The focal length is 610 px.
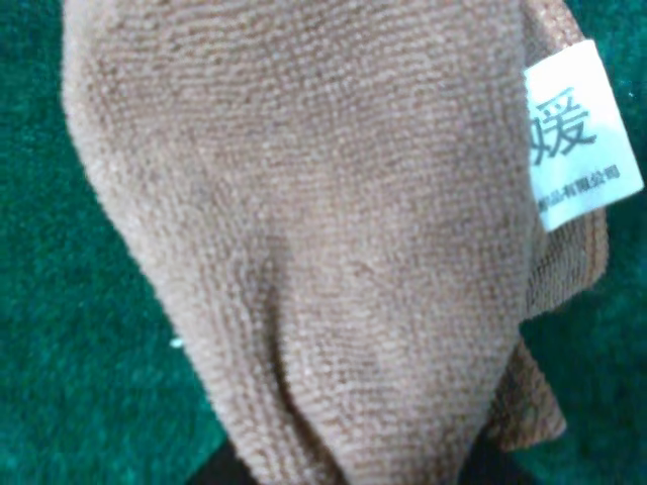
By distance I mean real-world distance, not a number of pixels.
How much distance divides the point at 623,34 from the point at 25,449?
250 mm

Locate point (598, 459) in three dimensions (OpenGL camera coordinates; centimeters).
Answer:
(10.1, -8.1, -22.8)

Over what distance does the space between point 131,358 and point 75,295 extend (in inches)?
1.16

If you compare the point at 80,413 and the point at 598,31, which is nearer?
the point at 598,31

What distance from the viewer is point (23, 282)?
21.4 centimetres

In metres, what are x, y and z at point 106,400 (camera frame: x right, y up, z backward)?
(-0.077, -0.058, -0.222)

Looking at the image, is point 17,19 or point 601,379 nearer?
point 17,19

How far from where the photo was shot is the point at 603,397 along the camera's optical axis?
22.3cm

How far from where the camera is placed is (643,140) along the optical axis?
20.5 cm

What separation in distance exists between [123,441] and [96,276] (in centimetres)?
6.2

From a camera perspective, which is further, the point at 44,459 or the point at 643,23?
the point at 44,459

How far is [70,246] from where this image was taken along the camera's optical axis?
8.35 inches

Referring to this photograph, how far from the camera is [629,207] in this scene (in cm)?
21.0

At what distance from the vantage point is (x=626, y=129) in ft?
0.67

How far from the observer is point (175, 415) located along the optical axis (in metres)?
0.22

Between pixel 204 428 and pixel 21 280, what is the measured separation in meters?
0.08

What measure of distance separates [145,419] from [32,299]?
0.190ft

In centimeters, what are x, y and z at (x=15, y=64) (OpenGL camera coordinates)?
(-9.9, 5.6, -20.1)

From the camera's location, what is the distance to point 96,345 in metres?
0.22

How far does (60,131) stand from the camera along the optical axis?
205mm

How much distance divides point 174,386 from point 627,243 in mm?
166
